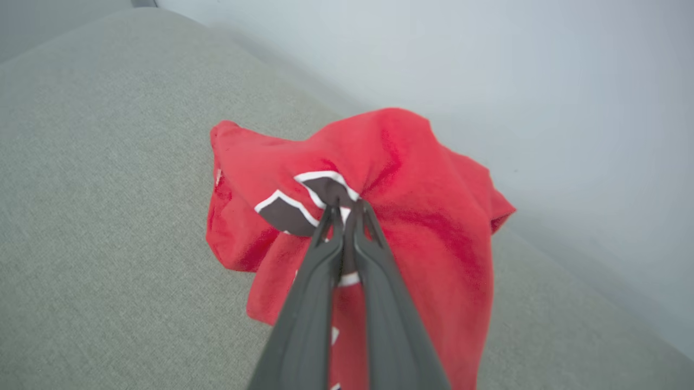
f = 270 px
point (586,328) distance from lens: 263 mm
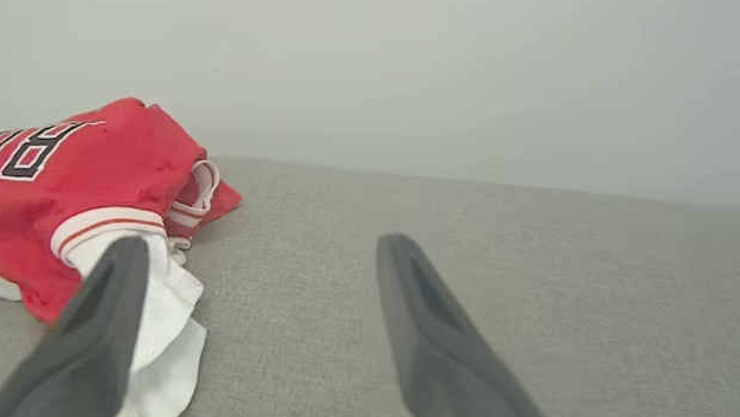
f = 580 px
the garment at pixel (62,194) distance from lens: 316 mm
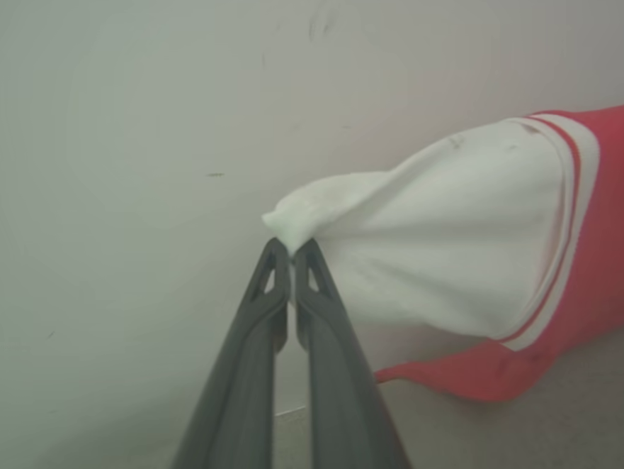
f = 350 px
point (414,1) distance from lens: 247 mm
